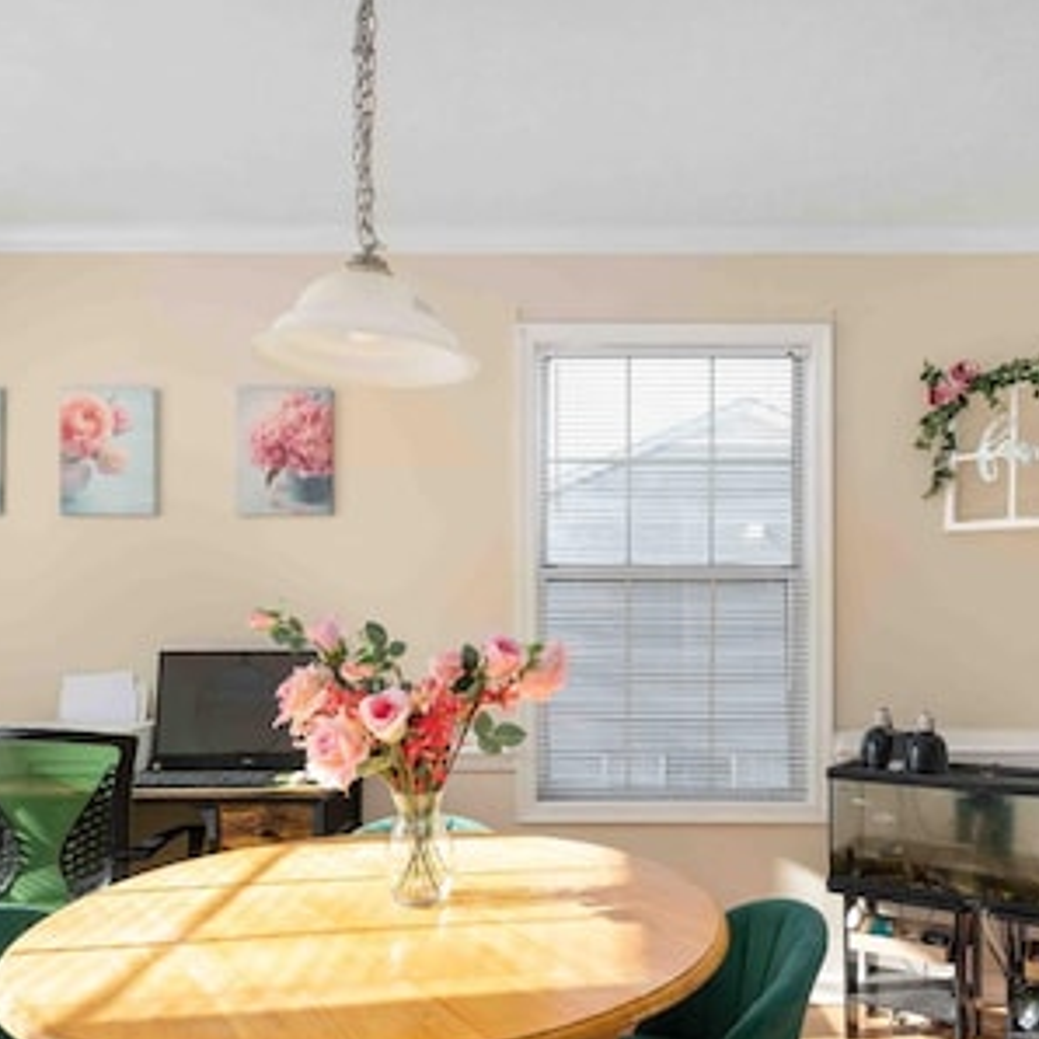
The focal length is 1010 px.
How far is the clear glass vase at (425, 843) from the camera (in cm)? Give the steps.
Edges: (417, 791), (423, 909)
Physical span ≈ 22.4 cm
Span in the image = √((423 − 417)² + (909 − 791)²) = 118 px
Depth = focal length × physical span ÷ span in the image = 1010 × 22.4 ÷ 118 = 191.7 cm
